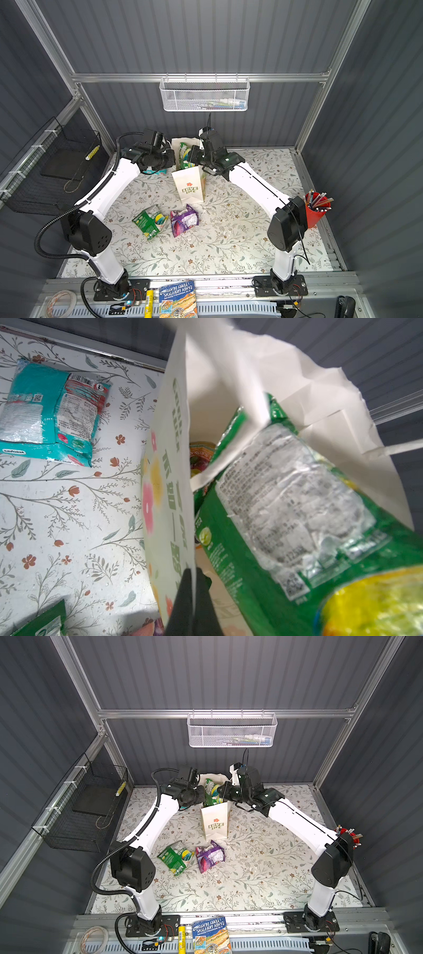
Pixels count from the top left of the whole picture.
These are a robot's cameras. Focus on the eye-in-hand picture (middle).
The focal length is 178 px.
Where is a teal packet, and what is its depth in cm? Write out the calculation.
Location: (47, 412)
Opposite edges: (35, 458), (55, 369)
Size in the image = √((55 − 35)² + (458 − 369)²) = 91 px
Actual size ≈ 13.2 cm
Distance = focal length × actual size / size in the image = 178 × 13.2 / 91 = 25.8 cm
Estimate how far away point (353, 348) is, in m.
0.37
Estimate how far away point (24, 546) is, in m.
0.25
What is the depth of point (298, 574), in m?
0.08
